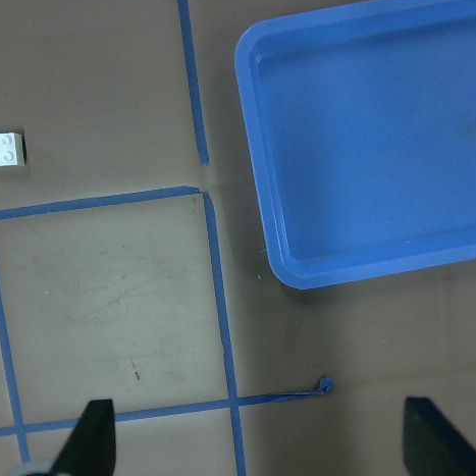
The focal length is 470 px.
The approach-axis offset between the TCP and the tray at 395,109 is 357 millimetres.
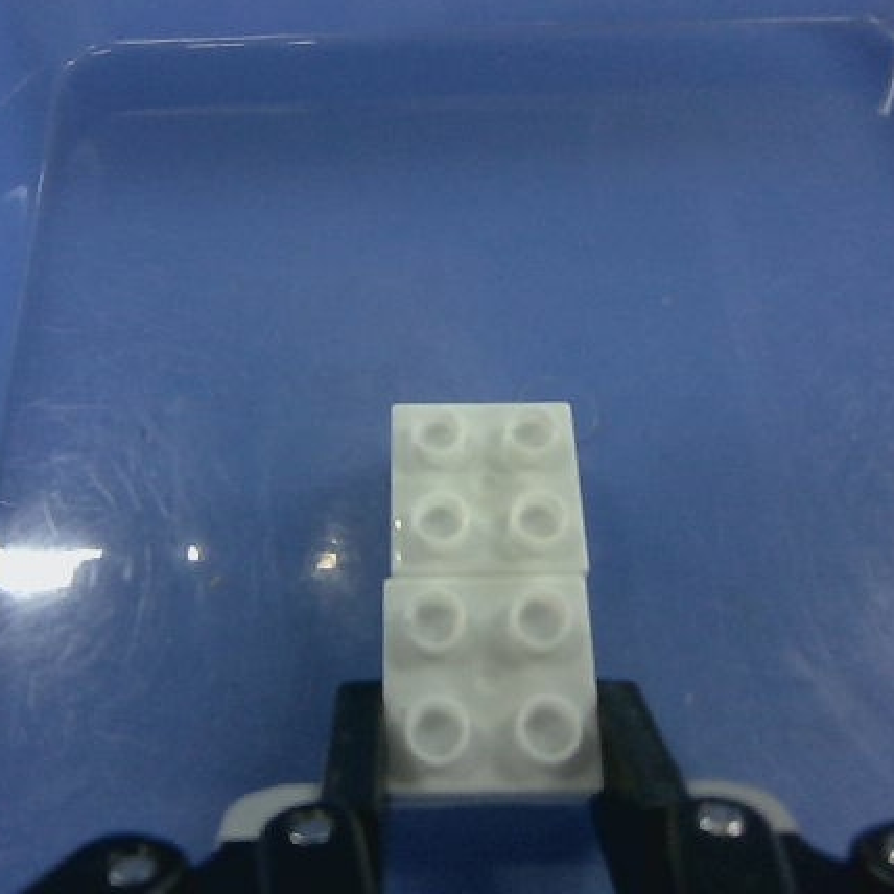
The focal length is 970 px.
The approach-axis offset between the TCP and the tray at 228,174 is 79 millimetres.
